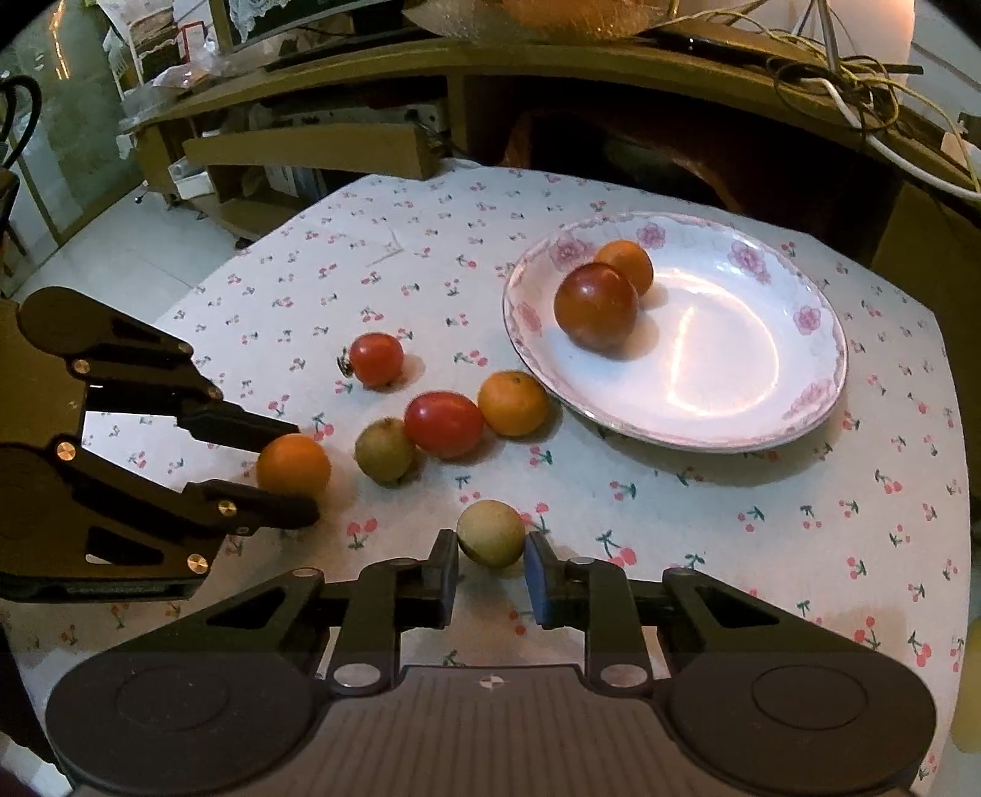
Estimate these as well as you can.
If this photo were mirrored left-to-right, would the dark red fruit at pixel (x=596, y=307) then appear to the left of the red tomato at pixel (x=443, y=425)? yes
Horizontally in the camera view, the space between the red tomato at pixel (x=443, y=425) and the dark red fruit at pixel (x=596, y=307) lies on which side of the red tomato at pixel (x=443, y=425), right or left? right
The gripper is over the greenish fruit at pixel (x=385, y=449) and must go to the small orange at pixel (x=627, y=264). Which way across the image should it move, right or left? right
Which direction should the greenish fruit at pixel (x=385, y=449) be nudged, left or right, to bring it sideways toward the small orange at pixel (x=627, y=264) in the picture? right
